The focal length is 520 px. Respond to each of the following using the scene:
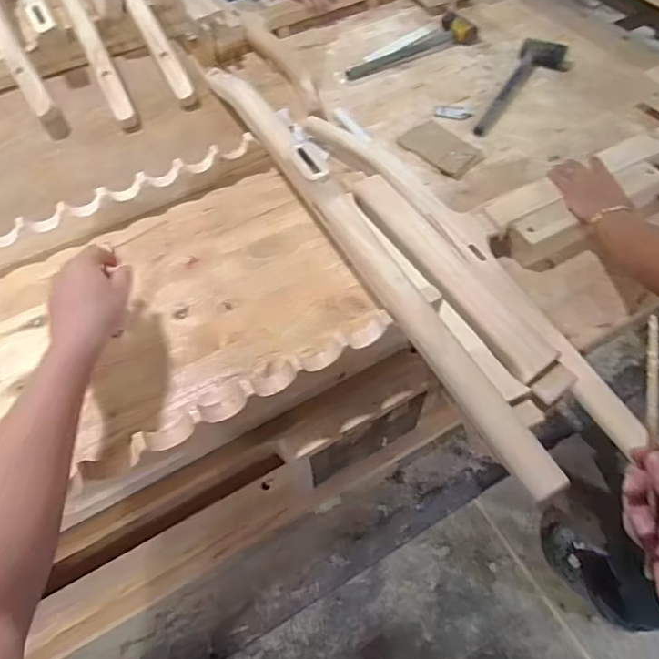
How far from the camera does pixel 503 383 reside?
0.570 m

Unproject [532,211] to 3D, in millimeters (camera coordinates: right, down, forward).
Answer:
(307, -183, 793)

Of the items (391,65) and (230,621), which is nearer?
(230,621)

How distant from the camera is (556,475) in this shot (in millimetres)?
427

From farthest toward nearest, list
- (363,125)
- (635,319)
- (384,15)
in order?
(384,15)
(363,125)
(635,319)

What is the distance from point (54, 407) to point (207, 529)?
0.283 metres

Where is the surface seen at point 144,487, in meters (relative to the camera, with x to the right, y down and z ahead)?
(-0.179, 0.149, 0.519)

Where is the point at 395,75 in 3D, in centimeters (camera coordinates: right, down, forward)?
(14.4, -56.0, 109.3)

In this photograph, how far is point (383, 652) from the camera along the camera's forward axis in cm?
122.9

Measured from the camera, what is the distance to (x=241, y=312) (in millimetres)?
583

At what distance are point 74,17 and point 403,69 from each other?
2.154 ft

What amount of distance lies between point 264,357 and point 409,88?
778 millimetres

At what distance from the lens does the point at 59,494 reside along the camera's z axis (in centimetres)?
37.9

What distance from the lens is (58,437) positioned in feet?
1.251

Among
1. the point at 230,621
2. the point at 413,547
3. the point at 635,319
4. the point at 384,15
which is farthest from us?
the point at 413,547

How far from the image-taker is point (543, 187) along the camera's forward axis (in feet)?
2.669

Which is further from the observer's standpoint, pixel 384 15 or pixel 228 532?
pixel 384 15

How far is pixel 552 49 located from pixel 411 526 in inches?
38.23

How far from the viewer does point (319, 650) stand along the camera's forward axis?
1241mm

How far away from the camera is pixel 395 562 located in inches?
52.02

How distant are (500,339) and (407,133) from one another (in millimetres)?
554

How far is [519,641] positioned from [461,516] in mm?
267

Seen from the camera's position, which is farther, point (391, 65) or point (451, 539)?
point (451, 539)
